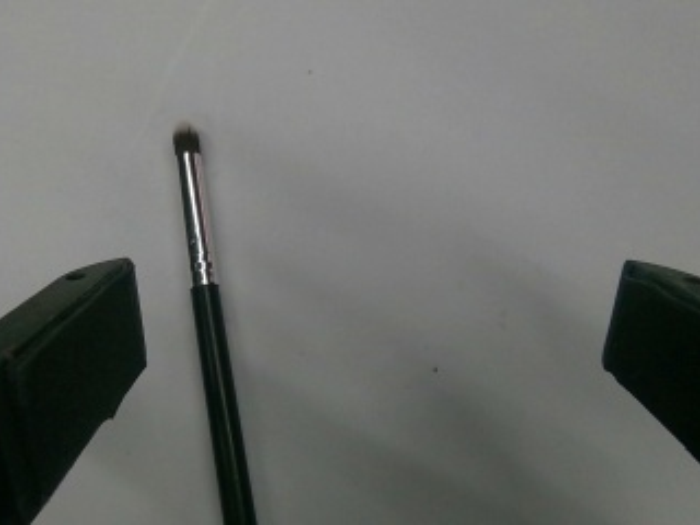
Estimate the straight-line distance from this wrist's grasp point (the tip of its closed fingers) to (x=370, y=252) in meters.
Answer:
0.026

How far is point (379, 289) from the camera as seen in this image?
133mm

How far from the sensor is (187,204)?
134 mm

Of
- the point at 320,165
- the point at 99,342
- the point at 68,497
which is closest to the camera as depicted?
the point at 99,342

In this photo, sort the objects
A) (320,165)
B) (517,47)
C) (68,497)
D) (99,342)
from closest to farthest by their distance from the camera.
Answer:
(99,342) < (68,497) < (320,165) < (517,47)

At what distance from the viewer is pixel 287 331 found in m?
0.126

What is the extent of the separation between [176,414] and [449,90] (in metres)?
0.130

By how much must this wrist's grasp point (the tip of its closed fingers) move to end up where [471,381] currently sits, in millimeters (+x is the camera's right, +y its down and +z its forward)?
(27, 25, 14)

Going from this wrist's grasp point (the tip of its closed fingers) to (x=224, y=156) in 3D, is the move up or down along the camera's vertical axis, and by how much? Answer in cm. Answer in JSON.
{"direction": "up", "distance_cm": 3.9}

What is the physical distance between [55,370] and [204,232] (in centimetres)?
7.4

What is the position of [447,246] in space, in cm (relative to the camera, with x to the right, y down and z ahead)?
(2.8, -0.5, 14.0)

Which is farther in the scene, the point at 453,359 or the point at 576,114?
the point at 576,114

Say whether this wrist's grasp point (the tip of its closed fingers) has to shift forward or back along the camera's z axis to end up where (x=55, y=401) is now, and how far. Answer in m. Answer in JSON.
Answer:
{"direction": "back", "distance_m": 0.050}

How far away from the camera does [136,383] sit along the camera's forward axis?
0.384ft

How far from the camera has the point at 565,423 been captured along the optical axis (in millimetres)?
125

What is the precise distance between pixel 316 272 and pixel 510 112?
87 mm

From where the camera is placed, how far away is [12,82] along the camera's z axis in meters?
0.145

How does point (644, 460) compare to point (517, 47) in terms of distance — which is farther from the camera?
point (517, 47)

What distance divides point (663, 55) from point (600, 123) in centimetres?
4.5

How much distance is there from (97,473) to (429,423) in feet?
0.266

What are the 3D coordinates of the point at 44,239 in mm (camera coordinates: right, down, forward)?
(-84, -6, 128)

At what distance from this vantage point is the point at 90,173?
0.136 meters

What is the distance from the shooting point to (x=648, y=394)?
0.082 metres

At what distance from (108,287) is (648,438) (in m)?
0.134

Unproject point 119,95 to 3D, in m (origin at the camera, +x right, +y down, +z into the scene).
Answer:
(-0.073, -0.053, 0.147)

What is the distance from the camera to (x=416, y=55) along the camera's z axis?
164 millimetres

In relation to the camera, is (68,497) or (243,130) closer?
(68,497)
